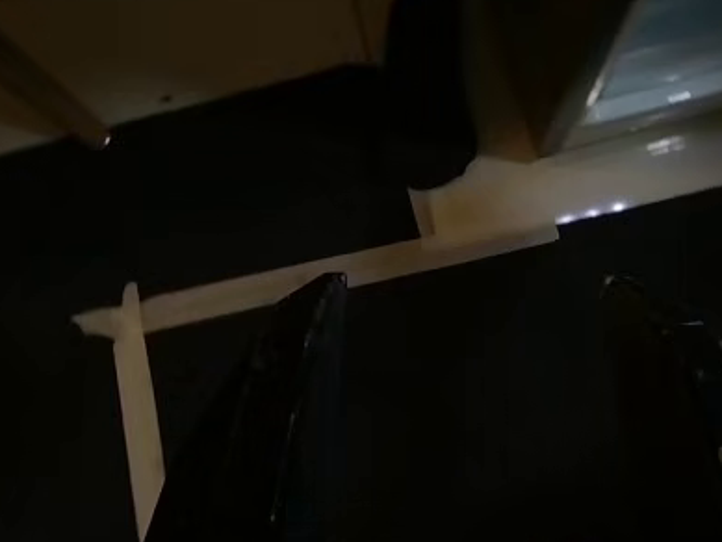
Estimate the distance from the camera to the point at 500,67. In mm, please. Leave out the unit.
795
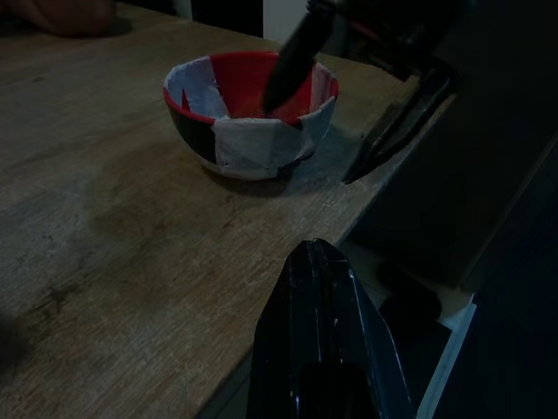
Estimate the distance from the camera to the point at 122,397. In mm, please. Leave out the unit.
151
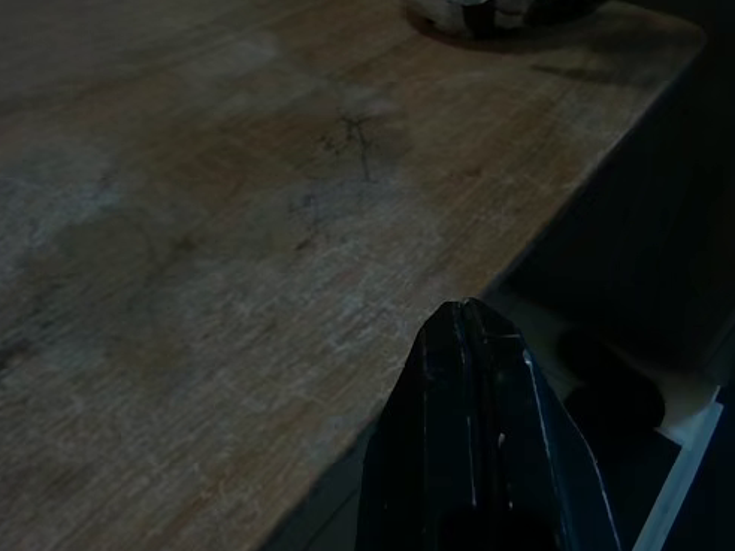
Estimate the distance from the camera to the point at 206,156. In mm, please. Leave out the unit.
261
